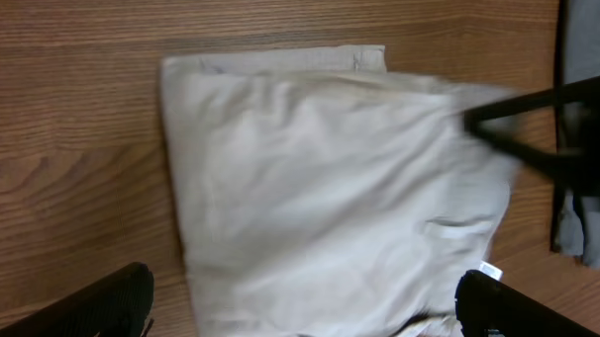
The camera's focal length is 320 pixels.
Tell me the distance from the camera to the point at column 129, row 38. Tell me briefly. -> Looks like 0.285 m.
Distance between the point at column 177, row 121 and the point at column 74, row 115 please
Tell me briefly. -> Around 0.087 m.
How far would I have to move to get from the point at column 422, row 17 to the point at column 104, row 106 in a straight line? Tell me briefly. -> Around 0.342 m.
